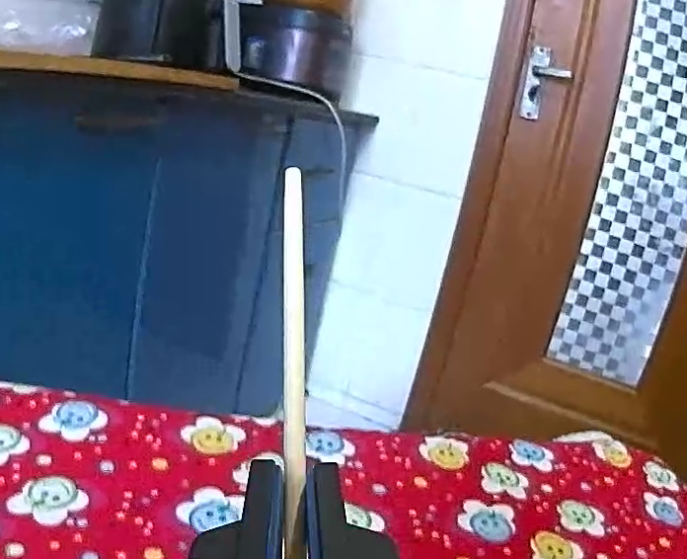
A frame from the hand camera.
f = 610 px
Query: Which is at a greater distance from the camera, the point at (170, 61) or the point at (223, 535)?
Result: The point at (170, 61).
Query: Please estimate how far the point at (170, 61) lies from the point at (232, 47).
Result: Approx. 11.8 centimetres.
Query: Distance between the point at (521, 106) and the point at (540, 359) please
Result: Approx. 61.7 centimetres.
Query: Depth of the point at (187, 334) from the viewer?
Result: Approx. 104.4 centimetres.
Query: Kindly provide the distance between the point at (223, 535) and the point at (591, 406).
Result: Approx. 150.0 centimetres.
